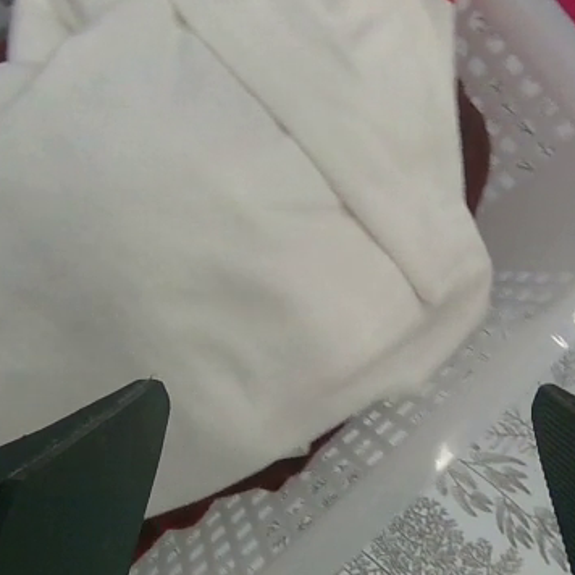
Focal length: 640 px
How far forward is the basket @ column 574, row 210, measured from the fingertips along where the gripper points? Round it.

Roughly 4 in.

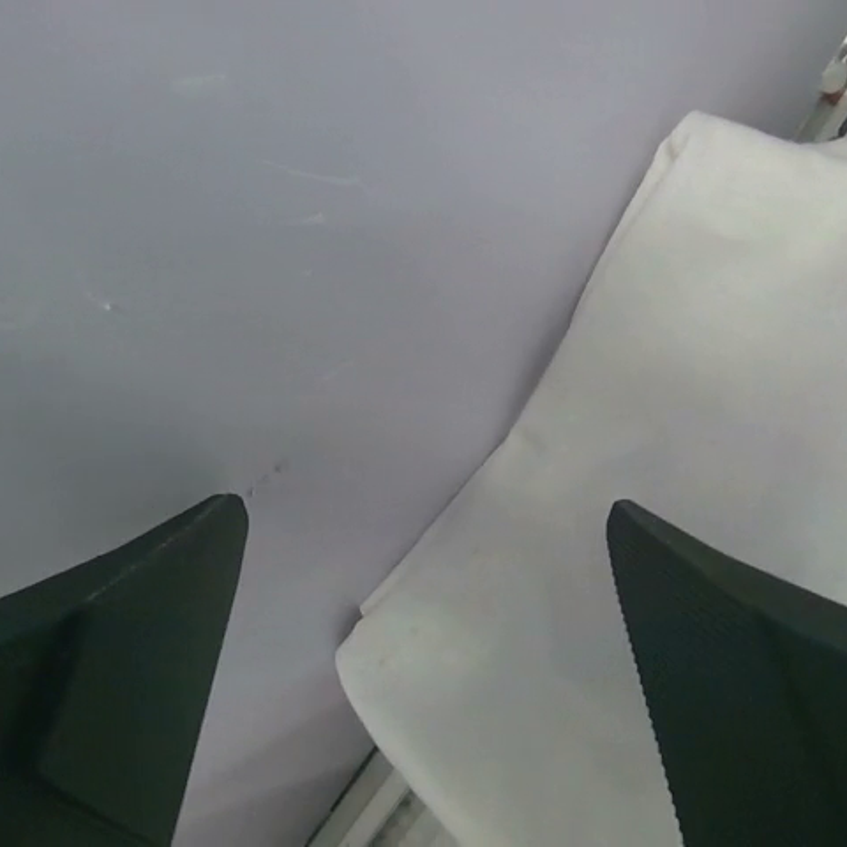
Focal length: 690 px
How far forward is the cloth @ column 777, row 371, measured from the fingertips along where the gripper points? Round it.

Roughly 2 in.

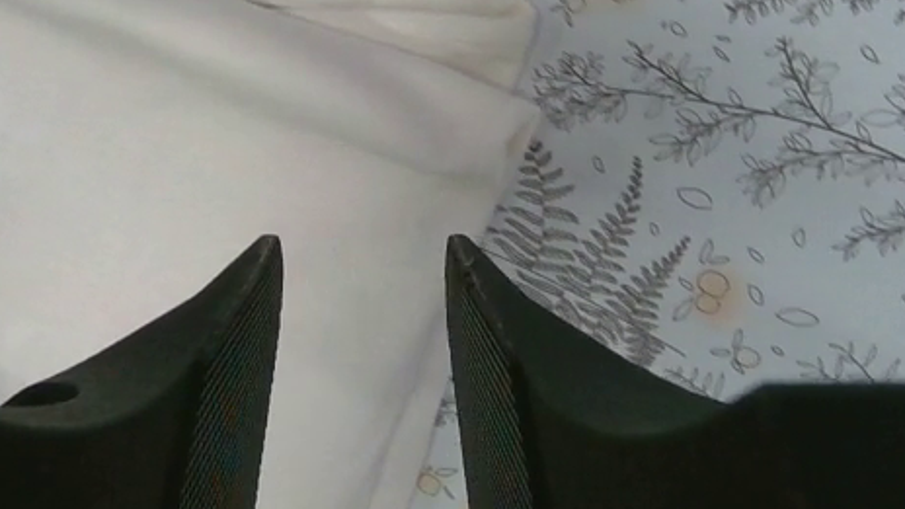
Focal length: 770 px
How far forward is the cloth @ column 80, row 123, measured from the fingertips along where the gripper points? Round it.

Roughly 4 in.

